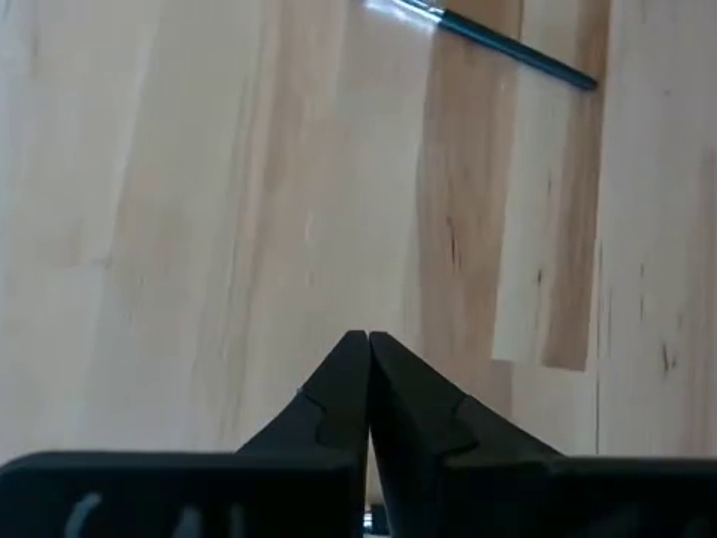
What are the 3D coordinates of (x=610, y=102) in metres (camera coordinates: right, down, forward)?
(0.124, -0.082, 0.245)

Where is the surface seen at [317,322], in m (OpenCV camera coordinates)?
(-0.019, 0.024, 0.219)

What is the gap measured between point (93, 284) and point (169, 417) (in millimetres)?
70

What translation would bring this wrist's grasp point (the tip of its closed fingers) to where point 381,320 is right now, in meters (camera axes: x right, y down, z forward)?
(0.006, 0.003, 0.112)

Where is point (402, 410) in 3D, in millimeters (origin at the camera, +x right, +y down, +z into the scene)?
(7, 22, 75)

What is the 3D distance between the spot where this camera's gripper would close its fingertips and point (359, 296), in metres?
0.113

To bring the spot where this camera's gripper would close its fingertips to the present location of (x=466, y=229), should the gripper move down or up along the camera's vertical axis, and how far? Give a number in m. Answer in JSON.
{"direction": "up", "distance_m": 0.039}

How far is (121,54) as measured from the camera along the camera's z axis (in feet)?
0.750

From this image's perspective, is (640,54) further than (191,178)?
Yes

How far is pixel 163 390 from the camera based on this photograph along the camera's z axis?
209 millimetres

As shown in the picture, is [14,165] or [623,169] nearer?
[14,165]

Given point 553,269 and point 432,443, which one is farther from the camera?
point 553,269

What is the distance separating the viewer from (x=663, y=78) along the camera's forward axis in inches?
9.82

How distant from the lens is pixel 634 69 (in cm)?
24.9

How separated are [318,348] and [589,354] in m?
0.124

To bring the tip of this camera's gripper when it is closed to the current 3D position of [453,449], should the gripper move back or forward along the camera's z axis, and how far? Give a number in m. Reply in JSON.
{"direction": "back", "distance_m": 0.049}

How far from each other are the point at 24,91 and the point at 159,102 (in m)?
0.065

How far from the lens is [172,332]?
21.3 cm

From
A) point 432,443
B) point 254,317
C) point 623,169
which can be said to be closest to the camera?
point 432,443

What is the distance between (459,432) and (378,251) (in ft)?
0.540

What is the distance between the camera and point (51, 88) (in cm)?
22.3

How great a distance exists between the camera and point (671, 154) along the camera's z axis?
0.244 m

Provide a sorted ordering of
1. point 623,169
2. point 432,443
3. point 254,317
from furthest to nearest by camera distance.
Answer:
point 623,169
point 254,317
point 432,443

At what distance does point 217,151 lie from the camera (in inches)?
8.89

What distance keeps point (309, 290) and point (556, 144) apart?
139 mm

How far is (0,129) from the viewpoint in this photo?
21.9 centimetres

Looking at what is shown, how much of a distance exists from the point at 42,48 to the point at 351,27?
0.151 meters
